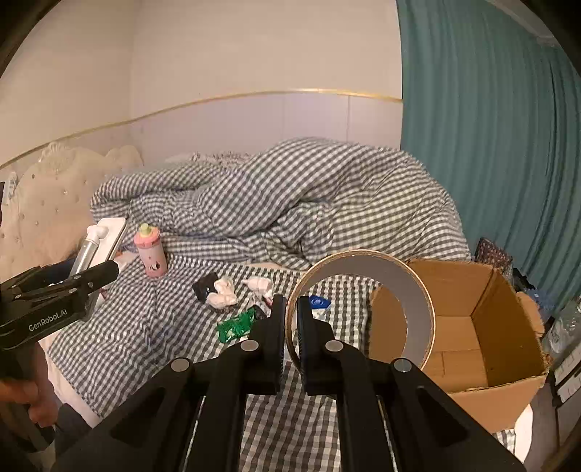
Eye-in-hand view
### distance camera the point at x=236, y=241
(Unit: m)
About 0.644 m

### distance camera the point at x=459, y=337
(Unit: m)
About 0.354 m

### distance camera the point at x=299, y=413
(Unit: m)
About 0.283 m

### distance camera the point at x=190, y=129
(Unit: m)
About 1.344 m

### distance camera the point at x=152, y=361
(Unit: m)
About 0.345 m

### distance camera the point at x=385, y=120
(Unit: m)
About 1.109 m

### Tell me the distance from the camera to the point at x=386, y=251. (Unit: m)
About 0.528 m

